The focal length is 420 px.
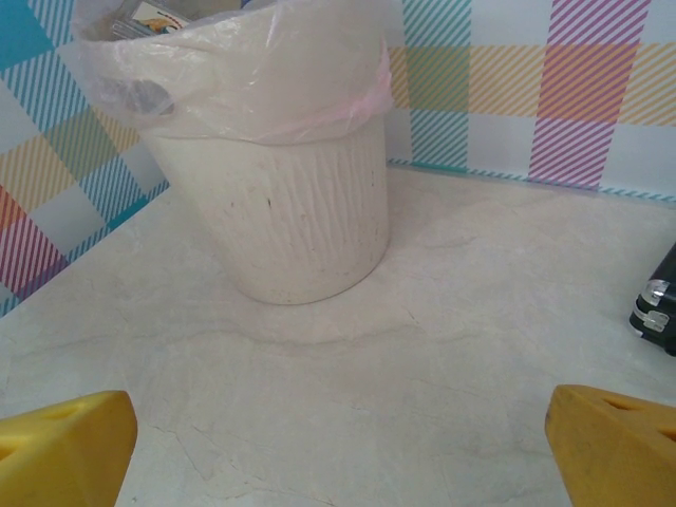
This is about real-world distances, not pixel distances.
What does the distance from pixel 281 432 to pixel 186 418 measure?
0.099 meters

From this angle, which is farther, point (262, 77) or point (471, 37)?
point (471, 37)

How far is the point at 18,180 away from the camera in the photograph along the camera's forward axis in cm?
59.7

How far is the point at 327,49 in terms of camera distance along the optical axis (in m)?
0.286

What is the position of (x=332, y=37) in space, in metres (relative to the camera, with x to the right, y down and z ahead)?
(-0.001, -0.150, 0.284)

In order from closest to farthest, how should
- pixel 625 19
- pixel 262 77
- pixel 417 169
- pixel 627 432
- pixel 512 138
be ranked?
pixel 627 432, pixel 262 77, pixel 625 19, pixel 512 138, pixel 417 169

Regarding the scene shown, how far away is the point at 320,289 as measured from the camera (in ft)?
1.496

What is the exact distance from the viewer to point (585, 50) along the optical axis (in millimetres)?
454

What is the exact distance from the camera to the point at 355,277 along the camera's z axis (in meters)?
0.466

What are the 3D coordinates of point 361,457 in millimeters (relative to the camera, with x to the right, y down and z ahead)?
(24, 167, 339)

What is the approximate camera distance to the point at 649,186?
0.509 m

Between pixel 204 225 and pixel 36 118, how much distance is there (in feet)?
1.301

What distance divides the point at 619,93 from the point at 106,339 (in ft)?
2.167

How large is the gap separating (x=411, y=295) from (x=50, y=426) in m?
0.406

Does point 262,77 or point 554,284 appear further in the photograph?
point 554,284

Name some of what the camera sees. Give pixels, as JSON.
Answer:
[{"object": "clear plastic bag", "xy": [264, 85]}]

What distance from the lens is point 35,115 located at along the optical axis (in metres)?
0.597

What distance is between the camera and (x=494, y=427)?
33.7 centimetres
